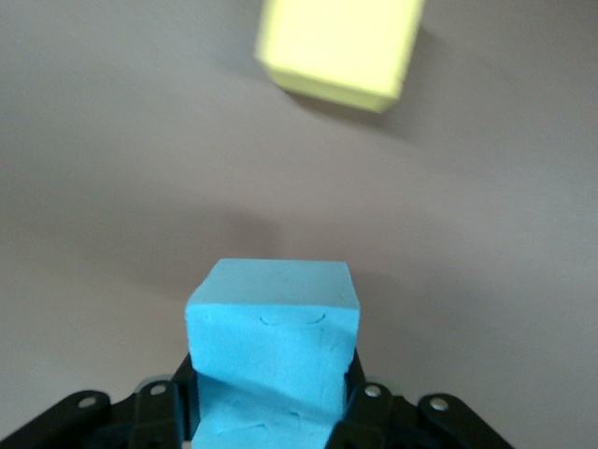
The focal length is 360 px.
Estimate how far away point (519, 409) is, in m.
0.26
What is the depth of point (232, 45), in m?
0.23
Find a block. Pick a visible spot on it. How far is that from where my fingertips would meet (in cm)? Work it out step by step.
Where the fingertips would meet: at (277, 357), depth: about 16.4 cm
Block: at (273, 325), depth: about 11.9 cm
Ahead = object depth - fingertip depth = 11.9 - 16.4 = -4.5 cm
Right of the fingertips: about 0.2 cm
Down from the fingertips: about -2.7 cm
Straight-line distance = sqrt(ahead^2 + right^2 + down^2) = sqrt((-4.5)^2 + 0.2^2 + (-2.7)^2) = 5.3 cm
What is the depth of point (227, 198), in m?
0.25
